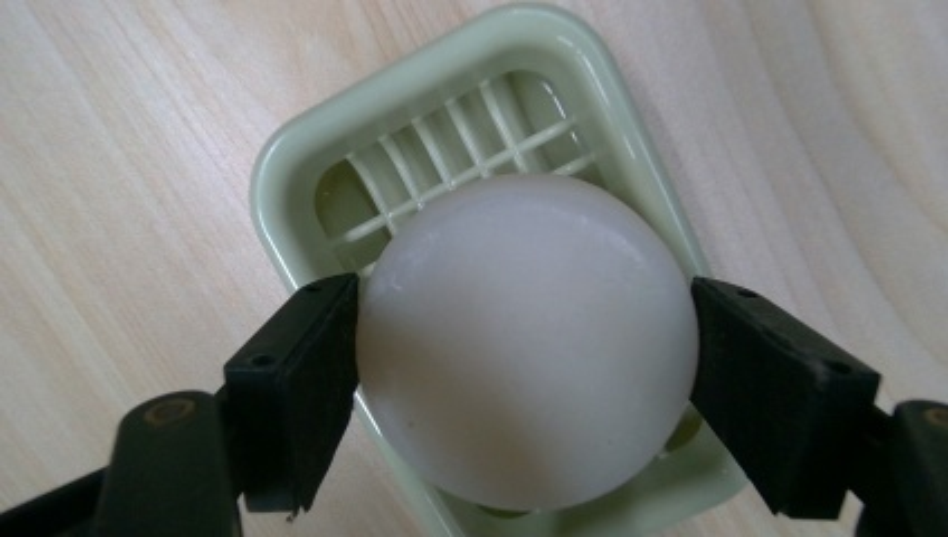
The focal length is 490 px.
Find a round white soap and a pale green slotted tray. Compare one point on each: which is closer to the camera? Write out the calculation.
Round white soap: pixel (528, 341), depth ~ 7.7 cm
Pale green slotted tray: pixel (504, 101), depth ~ 11.9 cm
Depths: 7.7 < 11.9
Answer: round white soap
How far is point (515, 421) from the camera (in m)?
0.08
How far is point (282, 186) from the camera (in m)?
0.11
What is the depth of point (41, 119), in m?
0.14
